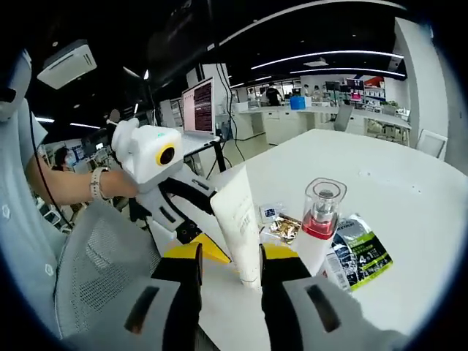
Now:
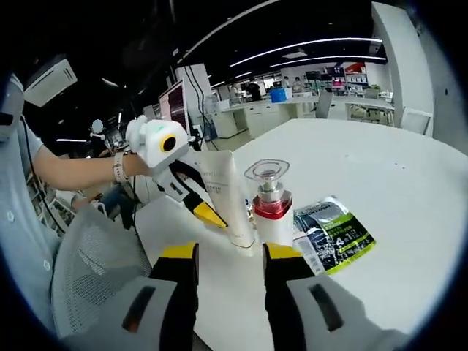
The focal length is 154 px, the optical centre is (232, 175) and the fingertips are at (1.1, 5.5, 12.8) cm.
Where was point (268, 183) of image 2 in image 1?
[325, 204]
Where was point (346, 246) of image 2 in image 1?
[368, 264]
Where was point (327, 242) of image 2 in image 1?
[351, 259]
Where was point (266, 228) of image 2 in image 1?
[313, 247]
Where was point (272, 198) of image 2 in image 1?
[324, 219]
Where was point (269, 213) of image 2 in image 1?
[319, 233]
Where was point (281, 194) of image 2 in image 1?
[332, 216]
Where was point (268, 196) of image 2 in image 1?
[321, 216]
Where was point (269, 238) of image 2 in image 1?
[309, 256]
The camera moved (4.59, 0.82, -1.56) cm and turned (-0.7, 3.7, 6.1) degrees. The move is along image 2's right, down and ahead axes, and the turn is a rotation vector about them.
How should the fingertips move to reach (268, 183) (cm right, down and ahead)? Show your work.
Match in image 1: (325, 204)
Lens distortion: too large to triangulate
Depth ≈ 14.2 cm
Right of the camera = (x - centre x) · depth / focal length = (268 - 232) · 14.2 / 154 = 3.3 cm
Down from the camera = (y - centre y) · depth / focal length = (183 - 175) · 14.2 / 154 = 0.7 cm
From the fingertips = (right, down, depth) - fingertips = (3.3, 0.7, 14.2) - (1.1, 5.5, 12.8) = (2.2, -4.8, 1.4) cm
Is that point where the fingertips would close? no
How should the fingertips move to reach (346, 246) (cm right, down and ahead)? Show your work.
Match in image 1: (368, 264)
Lens distortion: too large to triangulate
Depth ≈ 17.8 cm
Right of the camera ≈ 18.6 cm
Down from the camera ≈ 11.5 cm
From the fingertips = (right, down, depth) - fingertips = (18.6, 11.5, 17.8) - (1.1, 5.5, 12.8) = (17.5, 6.0, 5.0) cm
Is that point where the fingertips would close? no
